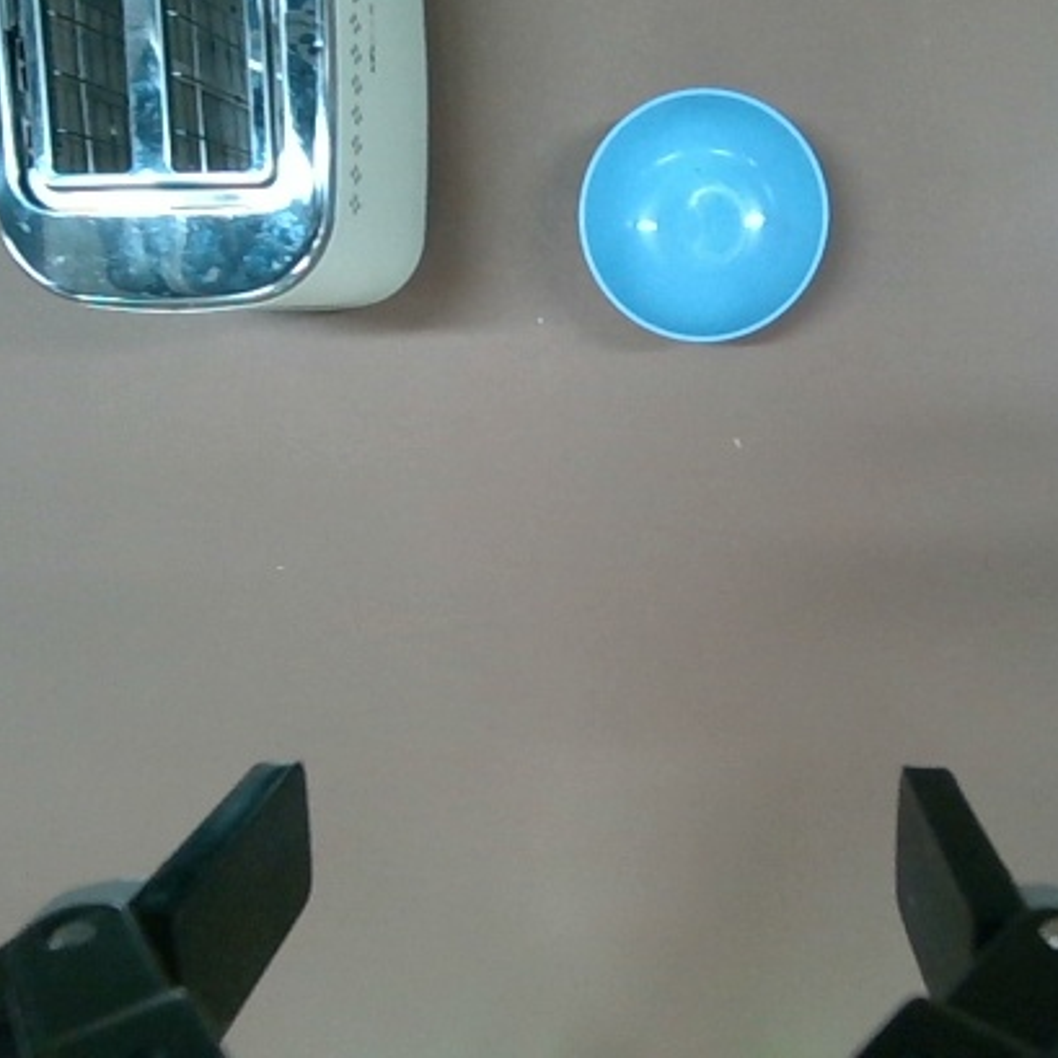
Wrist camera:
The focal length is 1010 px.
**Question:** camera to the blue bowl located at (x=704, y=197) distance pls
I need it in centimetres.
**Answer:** Roughly 57.8 cm from the viewpoint.

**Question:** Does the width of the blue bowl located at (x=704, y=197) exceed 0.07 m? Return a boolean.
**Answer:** true

